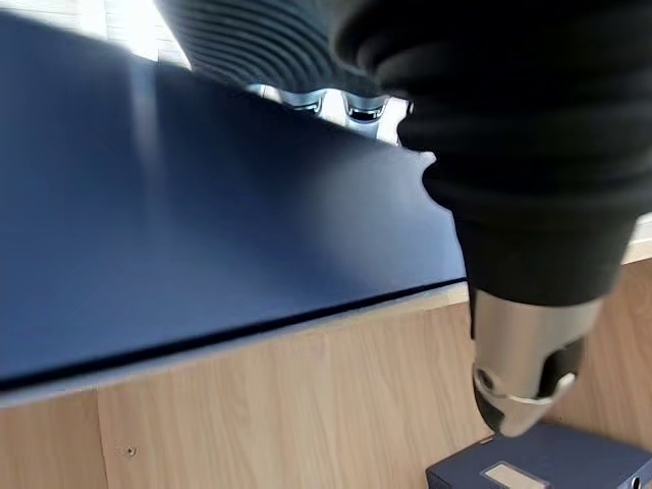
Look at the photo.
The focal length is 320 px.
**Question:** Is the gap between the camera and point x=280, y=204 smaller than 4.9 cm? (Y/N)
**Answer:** N.

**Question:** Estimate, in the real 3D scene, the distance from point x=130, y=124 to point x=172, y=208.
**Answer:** 1.6 cm.

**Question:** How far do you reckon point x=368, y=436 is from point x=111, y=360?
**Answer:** 48.8 cm.

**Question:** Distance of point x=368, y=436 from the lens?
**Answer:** 47.1 cm.

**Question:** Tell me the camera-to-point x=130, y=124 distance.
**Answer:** 5.8 cm.

